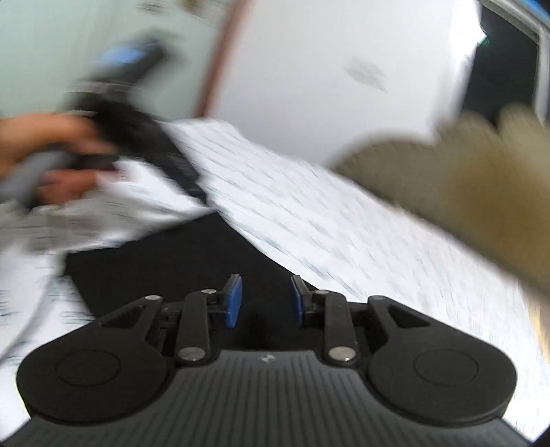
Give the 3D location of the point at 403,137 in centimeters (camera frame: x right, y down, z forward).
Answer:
(53.7, -34.5, 91.7)

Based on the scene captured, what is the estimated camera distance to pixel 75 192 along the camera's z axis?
179 millimetres

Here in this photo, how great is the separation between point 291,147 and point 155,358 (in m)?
1.236

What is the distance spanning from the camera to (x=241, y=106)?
129.6 cm

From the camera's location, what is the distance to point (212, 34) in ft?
3.791

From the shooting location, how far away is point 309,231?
529 millimetres

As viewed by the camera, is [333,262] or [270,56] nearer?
[333,262]

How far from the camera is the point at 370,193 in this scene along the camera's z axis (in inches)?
40.50

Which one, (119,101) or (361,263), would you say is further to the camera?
(361,263)

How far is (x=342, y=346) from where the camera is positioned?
61mm

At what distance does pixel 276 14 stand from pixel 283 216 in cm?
117.2

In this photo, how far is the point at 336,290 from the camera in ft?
1.263

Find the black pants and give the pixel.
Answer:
(165, 261)

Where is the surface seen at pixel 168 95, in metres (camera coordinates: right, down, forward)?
(-0.542, -0.658, 1.141)

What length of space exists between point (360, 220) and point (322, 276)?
10.86 inches

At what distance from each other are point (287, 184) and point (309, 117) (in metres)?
0.591

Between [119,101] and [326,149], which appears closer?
[119,101]

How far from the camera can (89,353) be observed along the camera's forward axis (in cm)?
4.8
